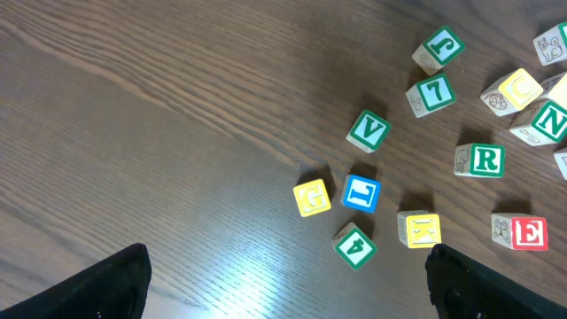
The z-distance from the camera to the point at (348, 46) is 12.2in.
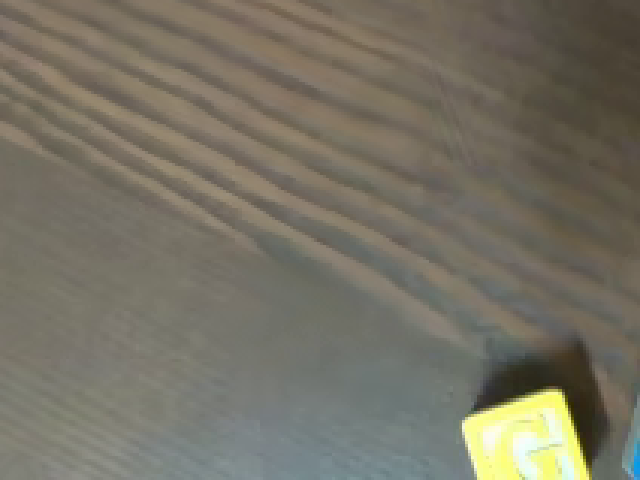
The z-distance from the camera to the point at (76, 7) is 13.6in.
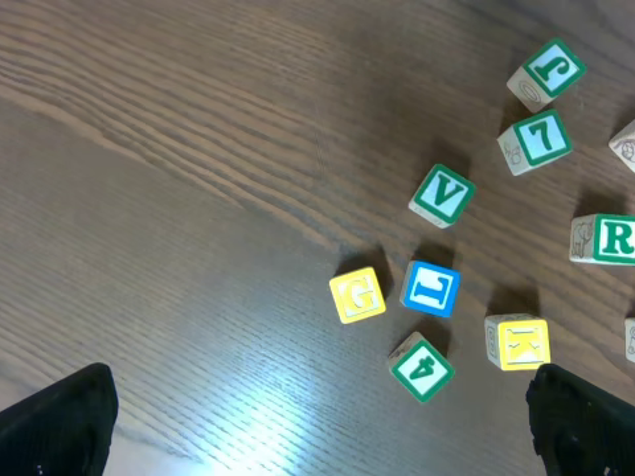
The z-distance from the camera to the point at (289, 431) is 12.0in.
